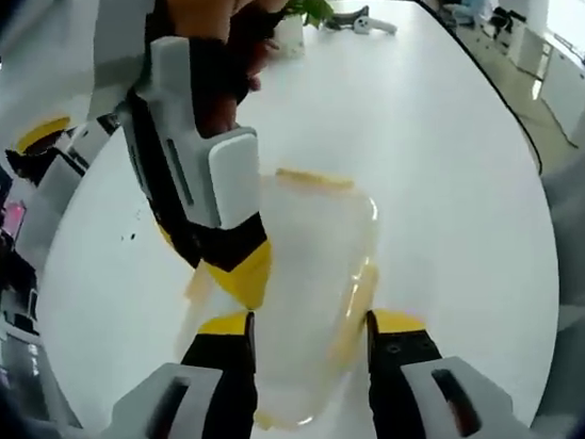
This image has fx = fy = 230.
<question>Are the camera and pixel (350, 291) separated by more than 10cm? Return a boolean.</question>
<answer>true</answer>
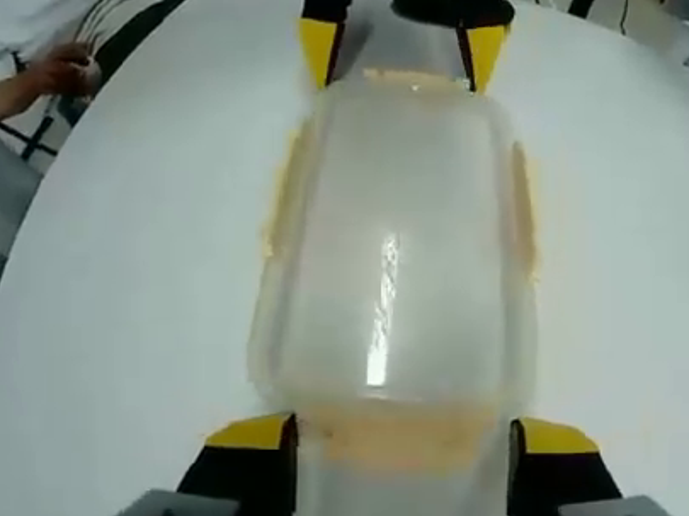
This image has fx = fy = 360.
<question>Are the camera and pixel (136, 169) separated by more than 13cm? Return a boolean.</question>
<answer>true</answer>
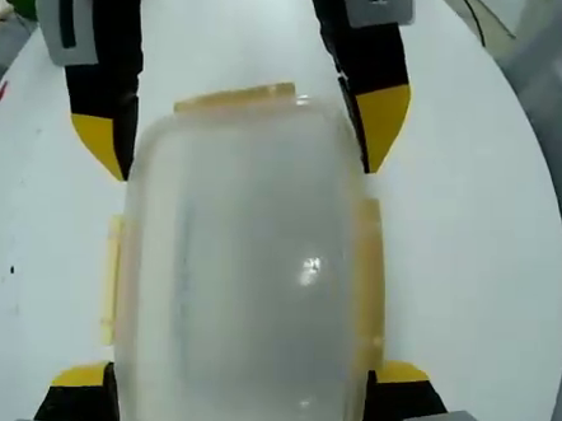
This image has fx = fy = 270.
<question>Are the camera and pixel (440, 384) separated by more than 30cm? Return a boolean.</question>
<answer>false</answer>
